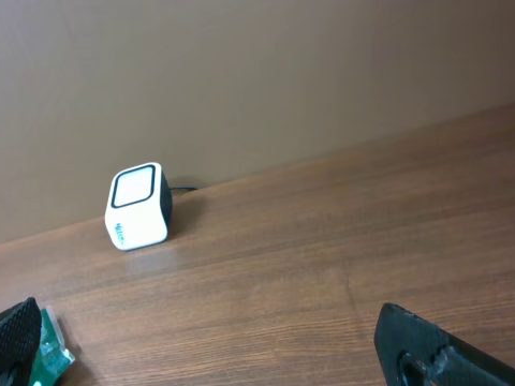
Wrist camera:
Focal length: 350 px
What is the separation between the fingertips and the boxy white scanner at (141, 203)? I need it in centimetres. about 42.3 cm
